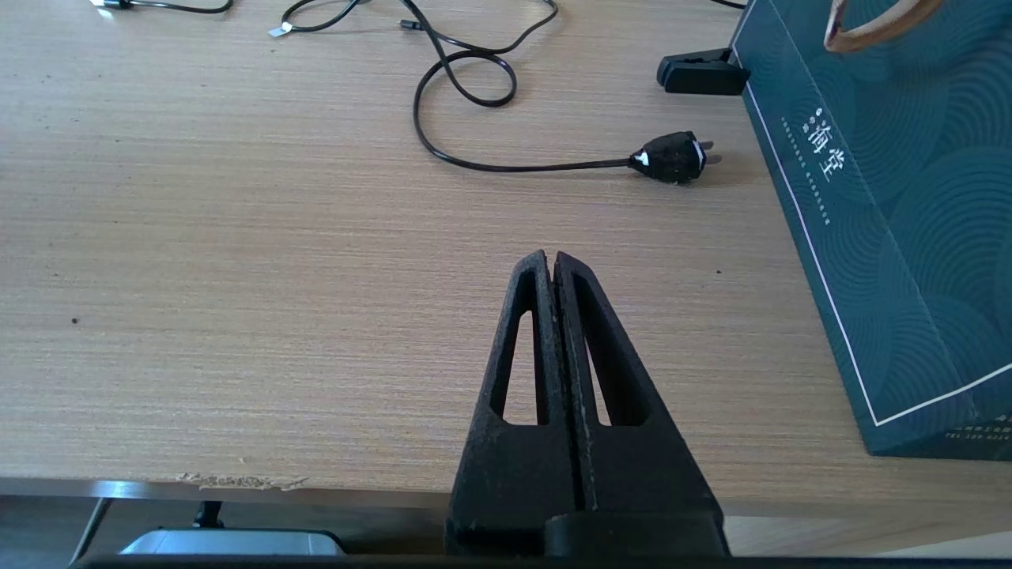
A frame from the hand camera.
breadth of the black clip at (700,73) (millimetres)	31
